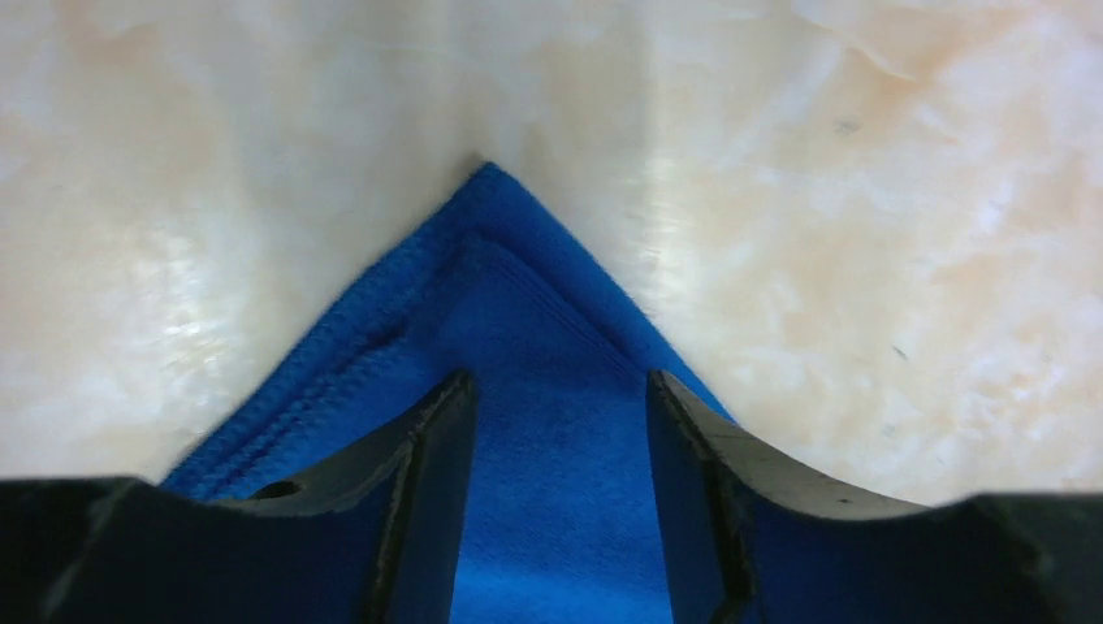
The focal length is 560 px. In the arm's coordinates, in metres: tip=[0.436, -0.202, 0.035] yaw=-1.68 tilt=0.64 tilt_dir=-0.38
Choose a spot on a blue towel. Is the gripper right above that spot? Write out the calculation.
Blue towel: at (488, 298)
Going straight down, the gripper lands at: (556, 375)
Offset right in the picture ~ -0.018 m
Offset up in the picture ~ 0.022 m
Picture right, in the arm's axes = (cos(yaw), sin(yaw)) = (cos(-1.68), sin(-1.68)) = (-0.109, -0.994)
Picture up, in the arm's axes = (-sin(yaw), cos(yaw)) = (0.994, -0.109)
Move = offset right * picture right + offset up * picture up = -0.018 * (-0.109, -0.994) + 0.022 * (0.994, -0.109) = (0.024, 0.015) m
Goal = tip + move = (0.436, -0.202) + (0.024, 0.015) = (0.460, -0.187) m
Length of the move = sqrt(0.024**2 + 0.015**2) = 0.028 m
Lined up (within 0.02 m)? 0.028 >= 0.02, so no
